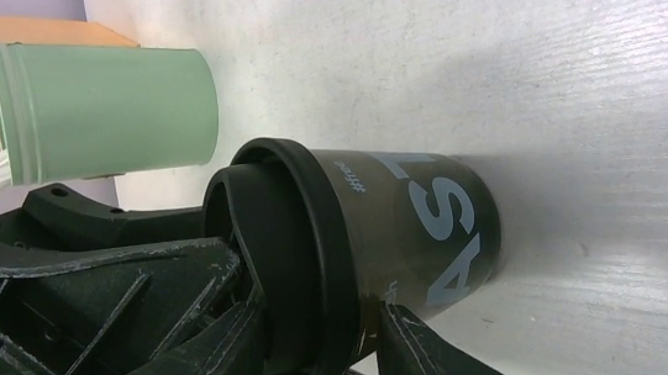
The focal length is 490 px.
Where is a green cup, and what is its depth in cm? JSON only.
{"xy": [85, 111], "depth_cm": 35.3}
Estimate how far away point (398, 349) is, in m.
0.096
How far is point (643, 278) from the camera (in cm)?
16.0
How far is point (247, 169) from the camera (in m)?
0.151
